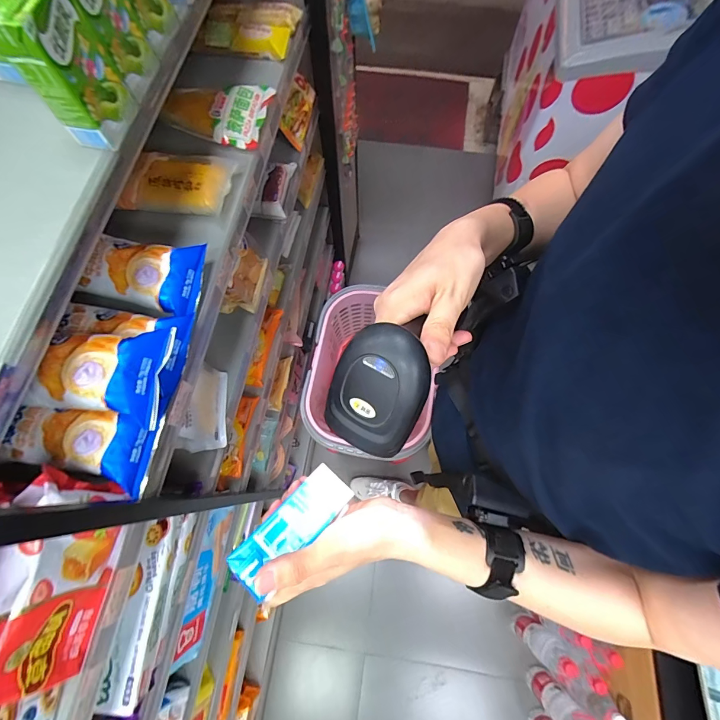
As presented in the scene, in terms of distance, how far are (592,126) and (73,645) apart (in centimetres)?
189.4

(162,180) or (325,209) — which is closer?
(162,180)

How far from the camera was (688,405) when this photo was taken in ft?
0.630

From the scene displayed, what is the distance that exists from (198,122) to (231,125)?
0.241 feet

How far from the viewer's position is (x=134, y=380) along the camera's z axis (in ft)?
1.228

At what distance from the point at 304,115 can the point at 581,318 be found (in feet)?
2.617

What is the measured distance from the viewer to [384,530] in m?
0.308

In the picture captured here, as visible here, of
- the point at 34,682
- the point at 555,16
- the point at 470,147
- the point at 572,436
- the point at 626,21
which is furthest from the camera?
the point at 470,147

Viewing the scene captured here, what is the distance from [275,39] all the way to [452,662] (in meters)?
1.813

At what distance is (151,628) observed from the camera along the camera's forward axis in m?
0.449

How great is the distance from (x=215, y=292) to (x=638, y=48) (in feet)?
4.877

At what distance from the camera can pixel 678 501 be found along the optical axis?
0.219m

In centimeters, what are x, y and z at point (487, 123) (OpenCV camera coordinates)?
(82.2, -153.0, 234.4)

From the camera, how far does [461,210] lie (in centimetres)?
222.4

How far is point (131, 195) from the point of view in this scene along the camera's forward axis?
0.526 meters

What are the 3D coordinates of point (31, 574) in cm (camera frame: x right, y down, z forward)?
(-27.9, 18.2, 30.8)

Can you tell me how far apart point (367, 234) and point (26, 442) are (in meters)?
1.782

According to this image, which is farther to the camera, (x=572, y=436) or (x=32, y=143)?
(x=32, y=143)

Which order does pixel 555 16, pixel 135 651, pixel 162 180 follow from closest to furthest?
pixel 135 651 < pixel 162 180 < pixel 555 16

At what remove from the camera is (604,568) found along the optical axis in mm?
338

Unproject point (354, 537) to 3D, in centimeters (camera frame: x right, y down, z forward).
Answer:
(-0.4, 14.6, 29.8)

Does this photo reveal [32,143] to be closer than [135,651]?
Yes

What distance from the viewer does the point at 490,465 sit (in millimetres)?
438
